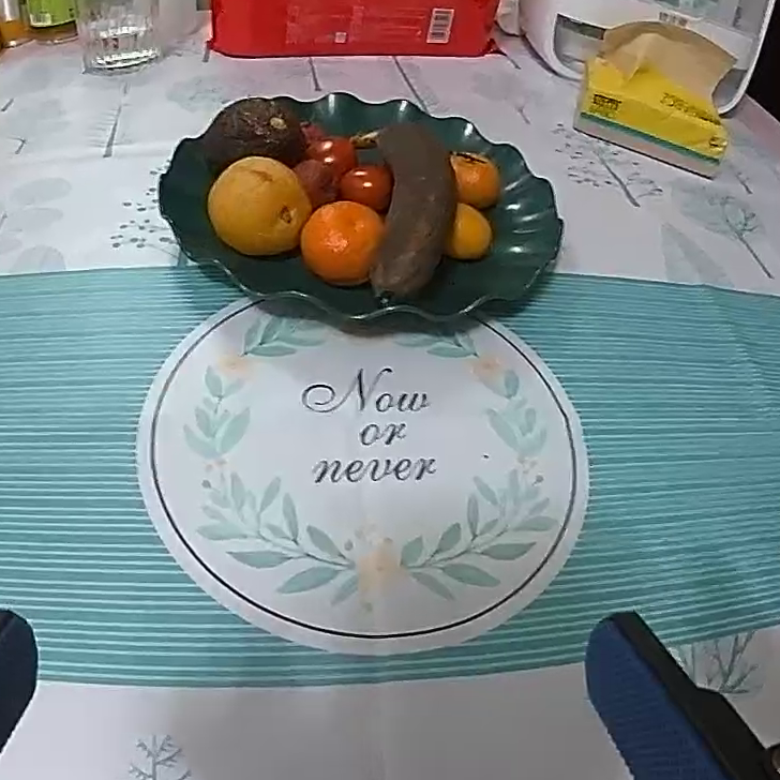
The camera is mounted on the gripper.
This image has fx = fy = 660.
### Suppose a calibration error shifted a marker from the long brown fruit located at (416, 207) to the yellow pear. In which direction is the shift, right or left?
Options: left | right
left

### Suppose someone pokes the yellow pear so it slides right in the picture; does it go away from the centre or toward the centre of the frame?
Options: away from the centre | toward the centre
toward the centre

